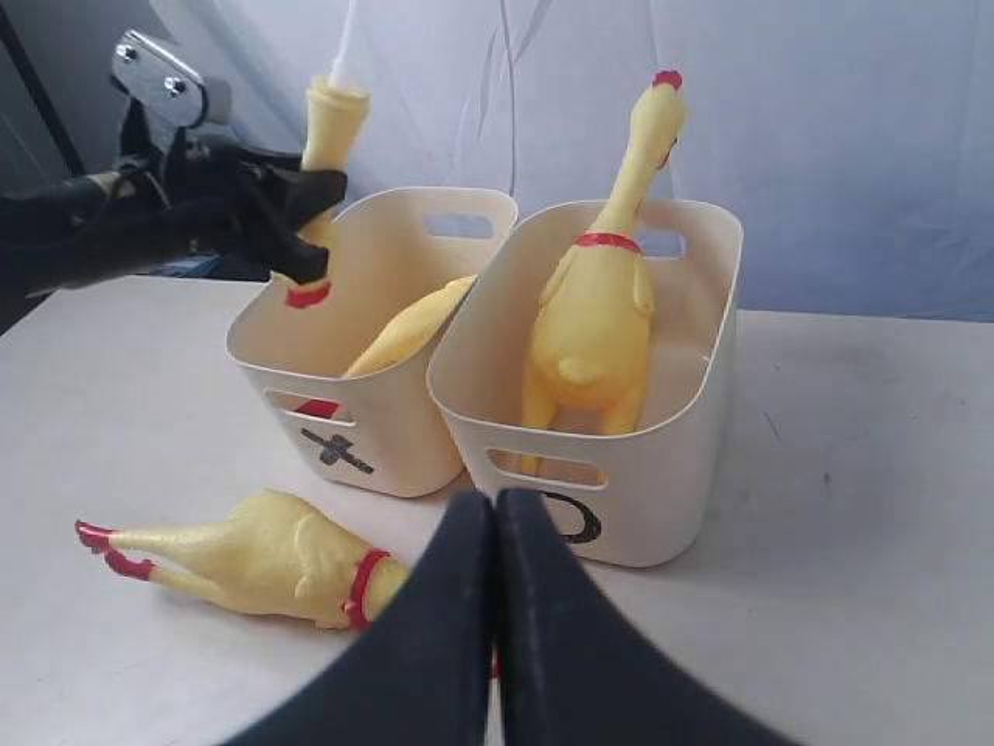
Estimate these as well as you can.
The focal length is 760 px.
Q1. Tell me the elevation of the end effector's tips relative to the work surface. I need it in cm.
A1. 35.9 centimetres.

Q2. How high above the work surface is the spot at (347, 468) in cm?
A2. 3.6 centimetres.

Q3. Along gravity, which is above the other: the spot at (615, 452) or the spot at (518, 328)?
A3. The spot at (615, 452).

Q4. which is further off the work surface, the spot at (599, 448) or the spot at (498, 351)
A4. The spot at (599, 448).

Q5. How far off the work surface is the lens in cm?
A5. 45.7 centimetres.

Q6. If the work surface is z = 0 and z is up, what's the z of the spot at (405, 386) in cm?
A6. 12.7 centimetres.

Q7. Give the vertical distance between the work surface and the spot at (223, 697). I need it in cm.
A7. 0.0 centimetres.

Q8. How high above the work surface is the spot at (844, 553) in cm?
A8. 0.0 centimetres.

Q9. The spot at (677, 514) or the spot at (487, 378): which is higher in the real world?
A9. The spot at (487, 378).

